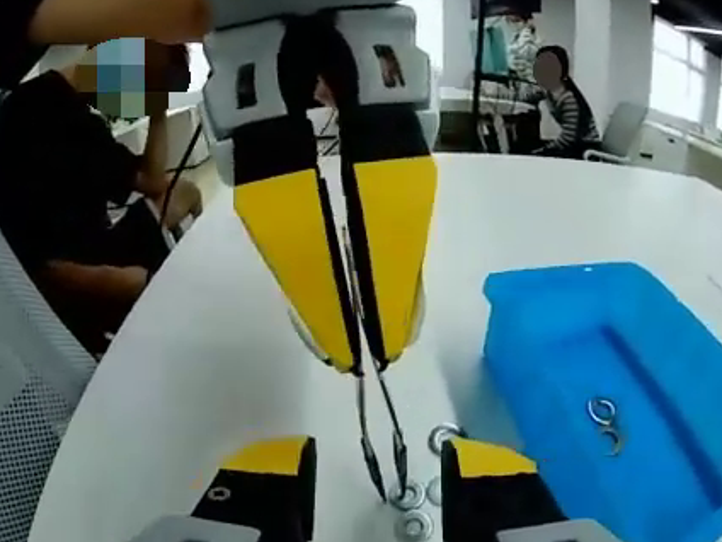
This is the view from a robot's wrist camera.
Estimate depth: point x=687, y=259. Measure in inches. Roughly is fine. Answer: 11 in
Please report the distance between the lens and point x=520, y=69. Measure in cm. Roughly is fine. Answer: 150 cm
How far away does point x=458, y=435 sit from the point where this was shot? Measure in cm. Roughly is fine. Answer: 16 cm
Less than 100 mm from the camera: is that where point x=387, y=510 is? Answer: no
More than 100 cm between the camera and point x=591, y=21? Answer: yes
